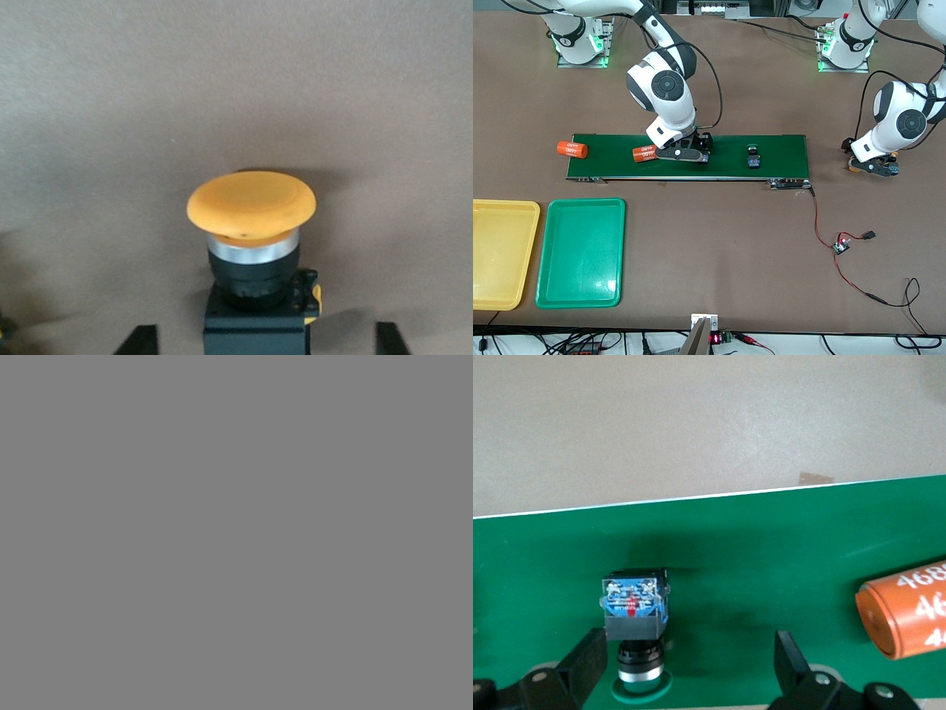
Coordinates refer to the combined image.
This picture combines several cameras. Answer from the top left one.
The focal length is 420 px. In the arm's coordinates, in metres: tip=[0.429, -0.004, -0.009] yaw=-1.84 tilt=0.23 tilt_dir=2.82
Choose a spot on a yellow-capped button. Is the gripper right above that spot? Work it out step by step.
Yellow-capped button: at (253, 283)
Where the gripper would land: (268, 337)
Offset right in the image ≈ -0.001 m
Offset up in the image ≈ 0.040 m
Image right, in the arm's axes = (cos(yaw), sin(yaw)) = (cos(-1.84), sin(-1.84)) = (-0.266, -0.964)
Image up, in the arm's axes = (-sin(yaw), cos(yaw)) = (0.964, -0.266)
Move = offset right × image right + offset up × image up = -0.001 × (-0.266, -0.964) + 0.040 × (0.964, -0.266) = (0.039, -0.010) m
Goal = tip + move = (0.429, -0.004) + (0.039, -0.010) = (0.468, -0.014) m
Distance to move = √(0.039² + (-0.010)²) = 0.040 m
Lined up (within 0.02 m)? 0.040 ≥ 0.02, so no
